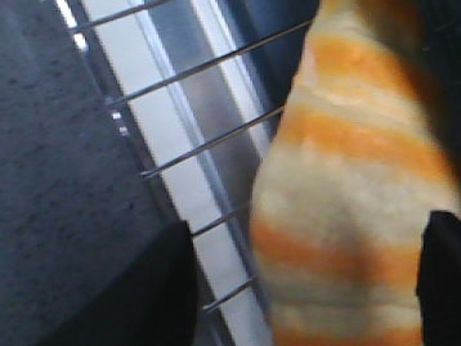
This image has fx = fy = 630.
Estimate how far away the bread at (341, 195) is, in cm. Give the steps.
Actual size ≈ 6.3 cm
Edges: (252, 216), (456, 170)
Size in pixels = √((456 - 252)² + (216 - 170)²) = 209 px
Distance from the camera = focal length × actual size / size in pixels = 630 × 6.3 / 209 = 19.0 cm
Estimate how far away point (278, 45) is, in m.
0.249
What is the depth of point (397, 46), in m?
0.200
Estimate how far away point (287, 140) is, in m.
0.191
